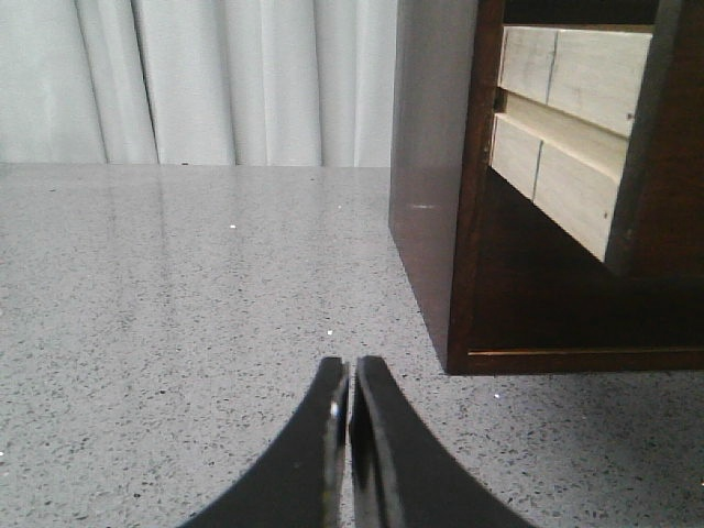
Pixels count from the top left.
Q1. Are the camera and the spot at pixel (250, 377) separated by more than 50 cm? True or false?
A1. False.

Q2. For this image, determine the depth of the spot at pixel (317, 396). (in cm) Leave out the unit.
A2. 9.3

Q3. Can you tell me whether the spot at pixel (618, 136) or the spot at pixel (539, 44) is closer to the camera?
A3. spot at pixel (618, 136)

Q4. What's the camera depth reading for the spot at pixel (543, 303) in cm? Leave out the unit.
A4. 28.4

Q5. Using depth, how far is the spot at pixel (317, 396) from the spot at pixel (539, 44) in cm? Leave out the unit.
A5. 16.4

